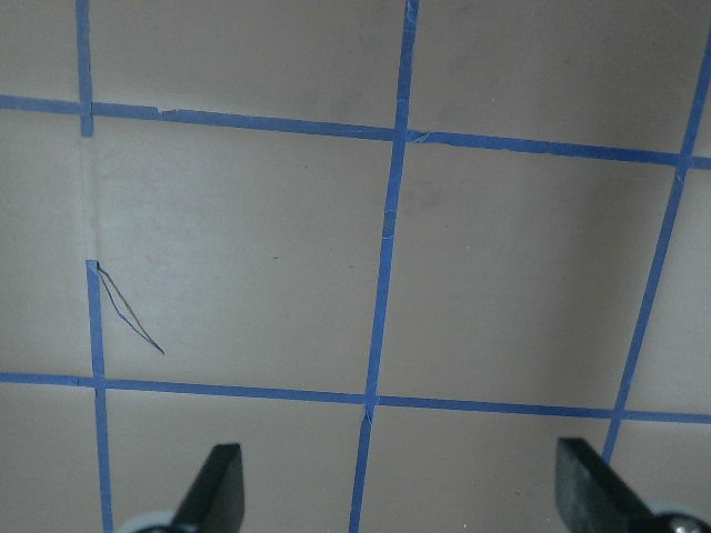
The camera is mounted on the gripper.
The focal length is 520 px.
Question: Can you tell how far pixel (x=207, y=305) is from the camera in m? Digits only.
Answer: 0.450

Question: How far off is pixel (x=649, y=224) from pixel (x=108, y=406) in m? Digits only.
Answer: 0.508

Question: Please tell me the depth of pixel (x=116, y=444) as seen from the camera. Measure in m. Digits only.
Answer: 0.486

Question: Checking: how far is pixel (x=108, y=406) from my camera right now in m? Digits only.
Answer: 0.474

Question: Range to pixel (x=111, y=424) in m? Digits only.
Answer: 0.479

